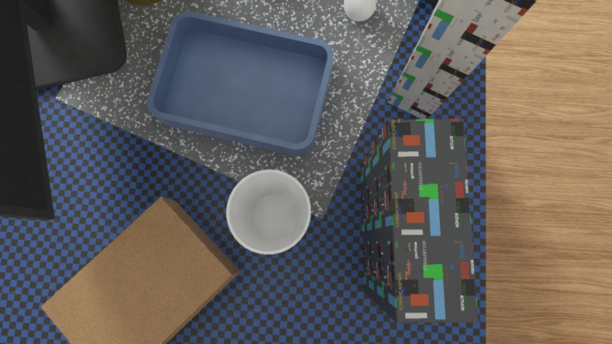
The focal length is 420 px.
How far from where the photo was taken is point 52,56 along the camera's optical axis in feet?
1.888

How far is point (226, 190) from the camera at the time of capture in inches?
21.76

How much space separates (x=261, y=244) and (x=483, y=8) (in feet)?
1.062

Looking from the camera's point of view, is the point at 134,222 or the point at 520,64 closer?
the point at 134,222

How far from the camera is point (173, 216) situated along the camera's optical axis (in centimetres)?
49.0

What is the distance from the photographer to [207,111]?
566 mm

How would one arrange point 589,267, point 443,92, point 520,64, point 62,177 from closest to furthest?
point 443,92 → point 62,177 → point 589,267 → point 520,64

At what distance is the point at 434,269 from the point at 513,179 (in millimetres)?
1122

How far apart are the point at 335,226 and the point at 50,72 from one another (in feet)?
1.430

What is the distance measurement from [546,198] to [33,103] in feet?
4.405

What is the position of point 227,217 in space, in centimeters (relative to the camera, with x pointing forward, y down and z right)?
(45.3, 4.9, -8.4)

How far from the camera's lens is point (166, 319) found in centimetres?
47.1

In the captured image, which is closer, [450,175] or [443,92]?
[450,175]

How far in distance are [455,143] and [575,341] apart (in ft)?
3.993

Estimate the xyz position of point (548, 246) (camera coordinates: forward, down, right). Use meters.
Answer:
(1.274, 0.224, 0.732)

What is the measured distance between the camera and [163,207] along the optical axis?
49.2 cm

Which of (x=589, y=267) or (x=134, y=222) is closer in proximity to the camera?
(x=134, y=222)

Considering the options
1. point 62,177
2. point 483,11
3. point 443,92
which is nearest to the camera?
point 483,11

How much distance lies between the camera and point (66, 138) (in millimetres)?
568

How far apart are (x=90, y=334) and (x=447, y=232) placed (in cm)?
40.0

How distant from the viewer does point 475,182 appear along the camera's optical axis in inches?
21.62

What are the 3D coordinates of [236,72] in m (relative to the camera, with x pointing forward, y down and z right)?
(0.575, -0.135, -0.094)

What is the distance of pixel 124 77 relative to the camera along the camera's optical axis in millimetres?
579
